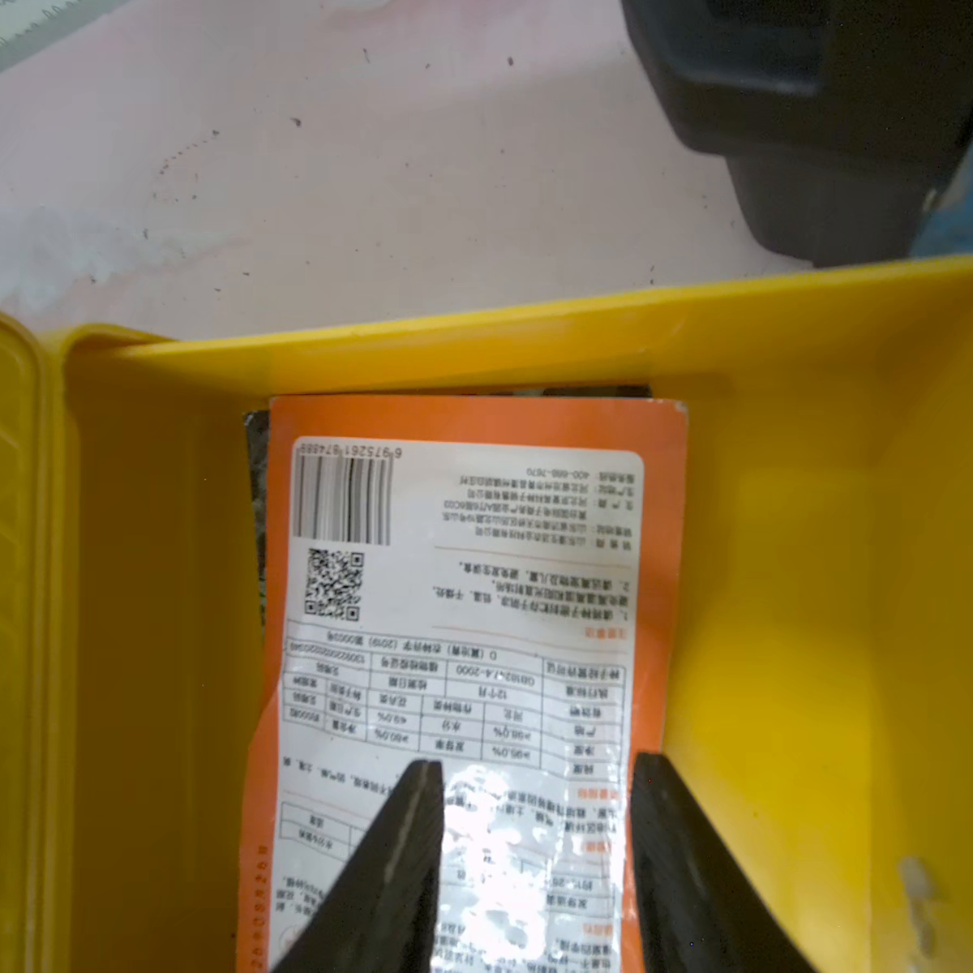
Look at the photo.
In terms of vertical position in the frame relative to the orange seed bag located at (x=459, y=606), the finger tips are further down.
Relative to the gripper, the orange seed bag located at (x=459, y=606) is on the left.
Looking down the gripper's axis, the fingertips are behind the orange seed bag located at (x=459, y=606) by 4.4 cm.
